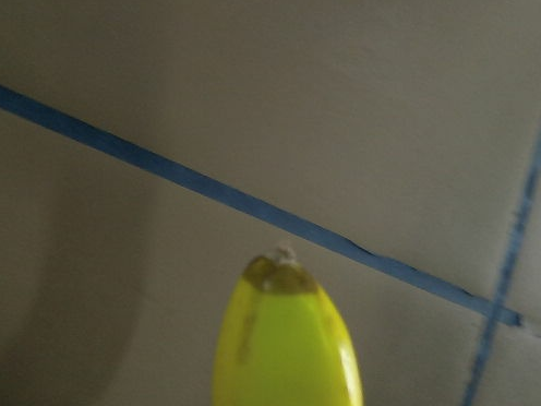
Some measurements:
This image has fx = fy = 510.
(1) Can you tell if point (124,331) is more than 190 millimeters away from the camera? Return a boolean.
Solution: True
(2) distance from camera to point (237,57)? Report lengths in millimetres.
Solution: 287 millimeters.
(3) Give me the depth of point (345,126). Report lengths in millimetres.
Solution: 319 millimeters.
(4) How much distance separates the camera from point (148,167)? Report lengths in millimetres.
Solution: 269 millimeters.
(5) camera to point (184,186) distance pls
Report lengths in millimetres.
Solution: 278 millimeters.
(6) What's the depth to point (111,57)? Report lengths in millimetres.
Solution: 258 millimeters.
